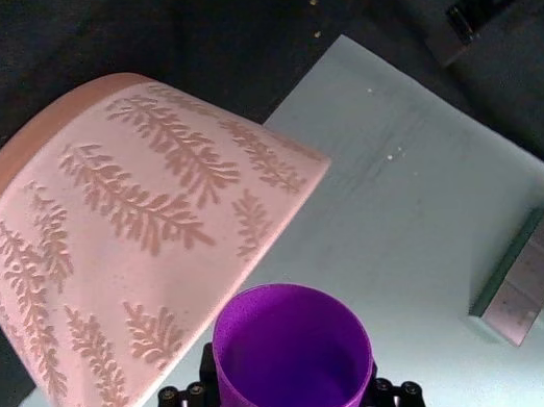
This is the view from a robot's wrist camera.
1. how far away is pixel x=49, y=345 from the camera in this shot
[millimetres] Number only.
104
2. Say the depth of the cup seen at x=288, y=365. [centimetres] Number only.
16.5
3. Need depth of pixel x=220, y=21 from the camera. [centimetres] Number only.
18.2
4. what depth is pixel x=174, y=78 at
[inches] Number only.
7.2
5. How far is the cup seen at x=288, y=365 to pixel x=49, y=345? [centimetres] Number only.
9.3
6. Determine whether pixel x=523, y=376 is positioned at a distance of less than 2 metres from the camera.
yep
